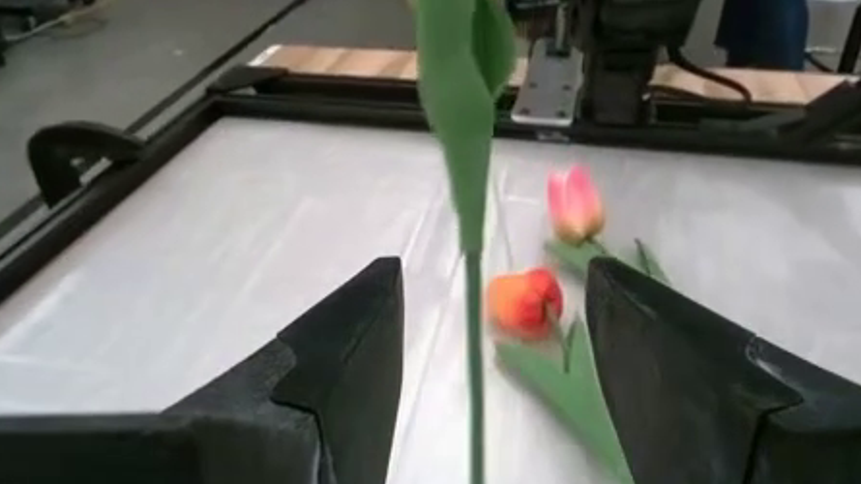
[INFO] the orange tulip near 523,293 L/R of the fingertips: Right.
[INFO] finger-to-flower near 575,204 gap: 30.4 centimetres.
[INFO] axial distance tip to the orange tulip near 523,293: 19.7 centimetres.
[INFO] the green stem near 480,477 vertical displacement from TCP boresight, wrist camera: Down by 15.5 centimetres.
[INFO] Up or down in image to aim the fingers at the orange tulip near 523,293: Down.
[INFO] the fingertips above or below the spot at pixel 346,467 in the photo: Above.
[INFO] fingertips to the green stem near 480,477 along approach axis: 11.1 centimetres.
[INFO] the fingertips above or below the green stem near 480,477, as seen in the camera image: Above.
